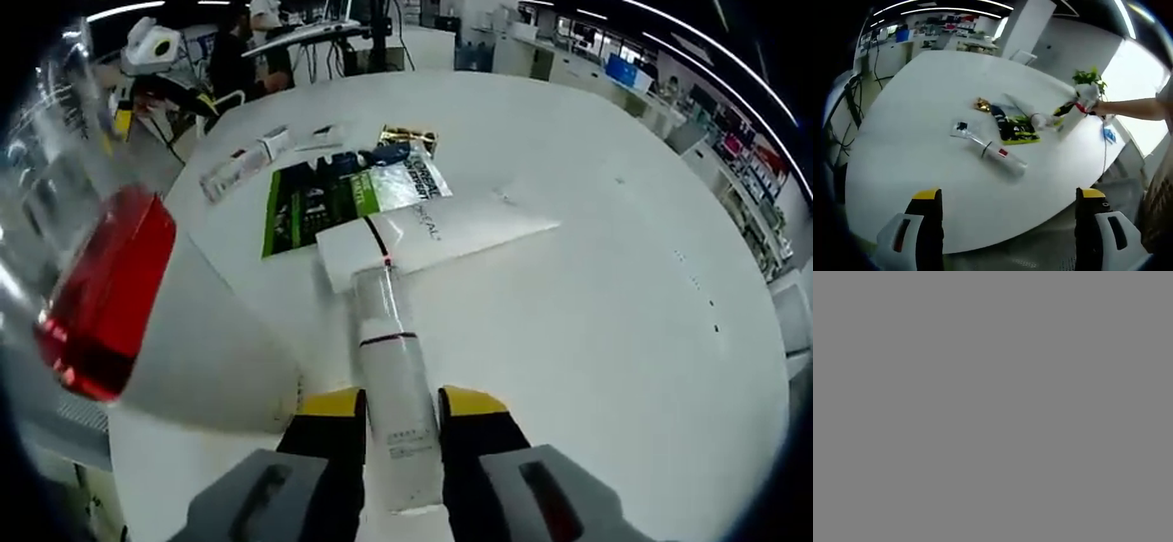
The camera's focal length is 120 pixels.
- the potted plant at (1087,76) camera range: 0.766 meters
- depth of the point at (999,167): 0.222 meters
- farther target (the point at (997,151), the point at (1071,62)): the point at (1071,62)
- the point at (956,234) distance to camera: 0.119 meters
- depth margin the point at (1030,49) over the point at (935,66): 1.805 meters
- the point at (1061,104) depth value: 0.618 meters
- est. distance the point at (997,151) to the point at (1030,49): 3.027 meters
